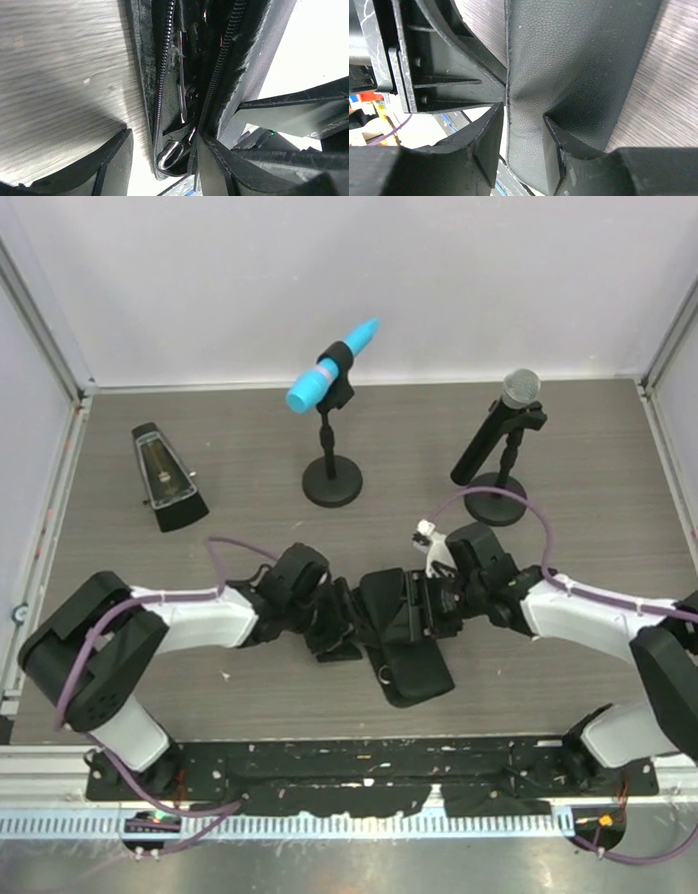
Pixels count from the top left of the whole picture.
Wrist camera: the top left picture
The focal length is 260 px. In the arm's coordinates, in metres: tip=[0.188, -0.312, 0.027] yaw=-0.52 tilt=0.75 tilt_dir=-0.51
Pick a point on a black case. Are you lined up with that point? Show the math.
Black case: at (267, 31)
Spot straight below the gripper: (159, 131)
Error right in the picture ≈ 0.045 m
Error up in the picture ≈ 0.059 m
Picture right, in the arm's axes = (cos(yaw), sin(yaw)) = (cos(-0.52), sin(-0.52)) = (0.868, -0.497)
Picture up, in the arm's axes = (-sin(yaw), cos(yaw)) = (0.497, 0.868)
Move = error right × picture right + error up × picture up = 0.045 × (0.868, -0.497) + 0.059 × (0.497, 0.868) = (0.068, 0.029) m
Target = tip + move = (0.188, -0.312) + (0.068, 0.029) = (0.256, -0.283) m
Distance to move = √(0.068² + 0.029²) = 0.074 m
Lined up (within 0.02 m)? 0.074 ≥ 0.02, so no
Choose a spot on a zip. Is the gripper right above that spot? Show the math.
Zip: at (161, 55)
Spot straight below the gripper: (159, 131)
Error right in the picture ≈ 0.002 m
Error up in the picture ≈ 0.054 m
Picture right, in the arm's axes = (cos(yaw), sin(yaw)) = (cos(-0.52), sin(-0.52)) = (0.868, -0.497)
Picture up, in the arm's axes = (-sin(yaw), cos(yaw)) = (0.497, 0.868)
Move = error right × picture right + error up × picture up = 0.002 × (0.868, -0.497) + 0.054 × (0.497, 0.868) = (0.029, 0.046) m
Target = tip + move = (0.188, -0.312) + (0.029, 0.046) = (0.217, -0.266) m
Distance to move = √(0.029² + 0.046²) = 0.054 m
Lined up (within 0.02 m)? 0.054 ≥ 0.02, so no
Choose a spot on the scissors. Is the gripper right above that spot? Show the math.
Scissors: at (170, 156)
Spot straight below the gripper: (159, 131)
Error right in the picture ≈ 0.006 m
Error up in the picture ≈ -0.035 m
Picture right, in the arm's axes = (cos(yaw), sin(yaw)) = (cos(-0.52), sin(-0.52)) = (0.868, -0.497)
Picture up, in the arm's axes = (-sin(yaw), cos(yaw)) = (0.497, 0.868)
Move = error right × picture right + error up × picture up = 0.006 × (0.868, -0.497) + (-0.035) × (0.497, 0.868) = (-0.012, -0.033) m
Target = tip + move = (0.188, -0.312) + (-0.012, -0.033) = (0.176, -0.345) m
Distance to move = √((-0.012)² + (-0.033)²) = 0.035 m
Lined up (within 0.02 m)? 0.035 ≥ 0.02, so no
